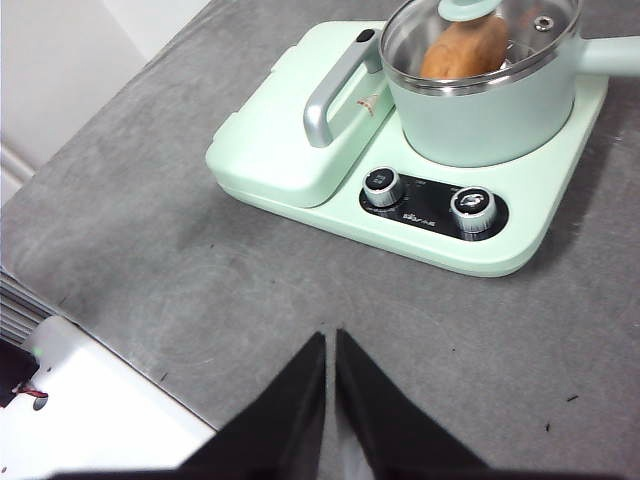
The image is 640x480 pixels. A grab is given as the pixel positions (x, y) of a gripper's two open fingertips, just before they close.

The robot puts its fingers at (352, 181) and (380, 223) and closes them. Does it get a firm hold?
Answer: No

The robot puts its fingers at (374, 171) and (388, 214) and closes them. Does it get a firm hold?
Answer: Yes

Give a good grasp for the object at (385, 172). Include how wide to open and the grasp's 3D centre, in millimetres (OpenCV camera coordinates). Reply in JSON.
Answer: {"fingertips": [[374, 162], [403, 219]], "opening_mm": 79, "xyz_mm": [54, -44, 408]}

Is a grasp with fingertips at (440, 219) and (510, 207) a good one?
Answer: Yes

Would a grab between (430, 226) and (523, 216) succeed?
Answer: Yes

